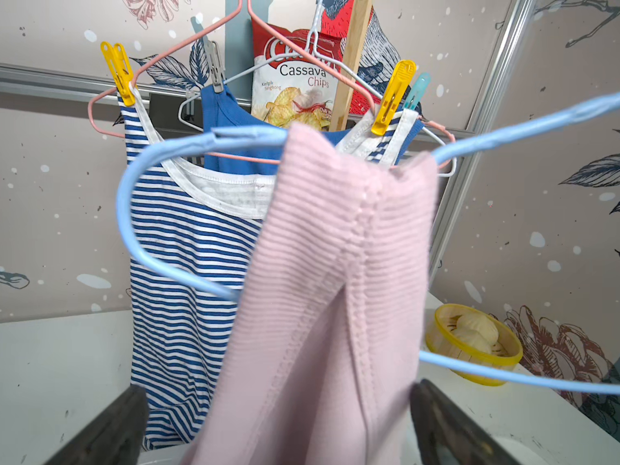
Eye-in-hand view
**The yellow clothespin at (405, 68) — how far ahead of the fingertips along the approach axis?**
19.0 centimetres.

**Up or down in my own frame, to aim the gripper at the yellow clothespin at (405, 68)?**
Up.

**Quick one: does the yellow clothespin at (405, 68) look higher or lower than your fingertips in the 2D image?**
Higher.

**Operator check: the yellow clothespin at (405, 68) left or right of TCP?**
Right.

